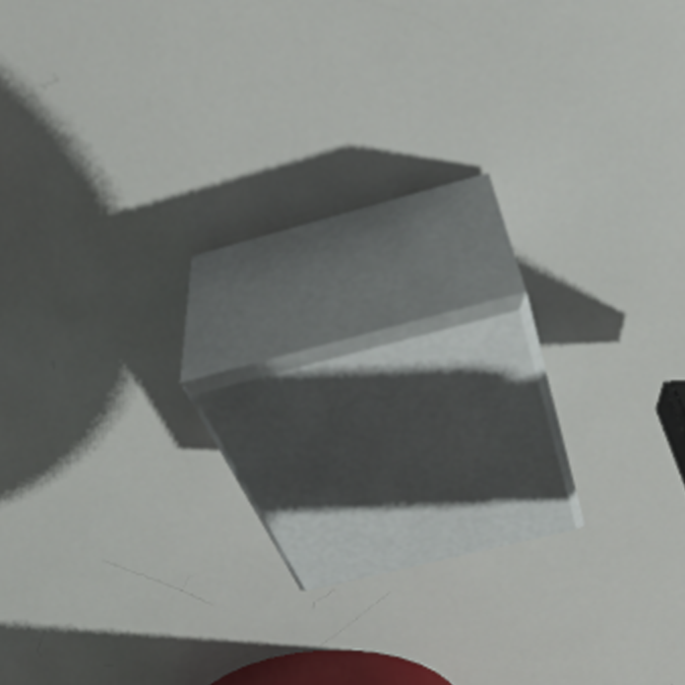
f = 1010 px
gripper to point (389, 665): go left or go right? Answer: right
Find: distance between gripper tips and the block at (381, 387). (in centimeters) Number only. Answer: 2.0
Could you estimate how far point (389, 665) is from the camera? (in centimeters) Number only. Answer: 16.2
